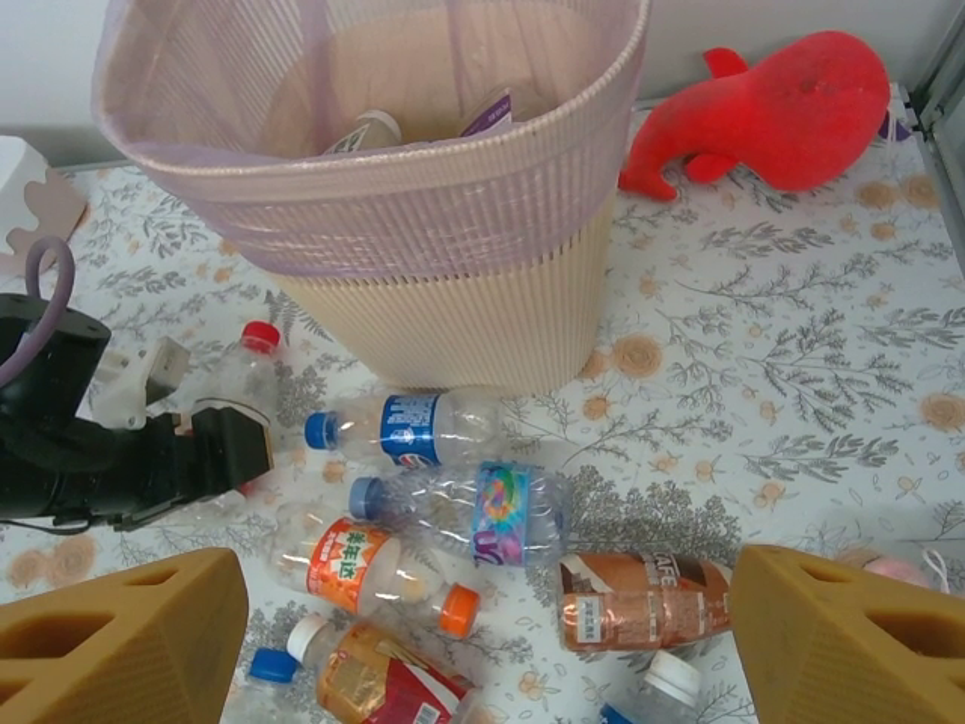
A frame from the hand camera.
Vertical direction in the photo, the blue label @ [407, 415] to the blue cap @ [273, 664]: down.
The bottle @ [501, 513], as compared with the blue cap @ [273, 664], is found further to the right in the image.
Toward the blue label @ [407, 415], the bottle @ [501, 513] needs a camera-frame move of 68 mm left, 63 mm up and 40 mm forward.
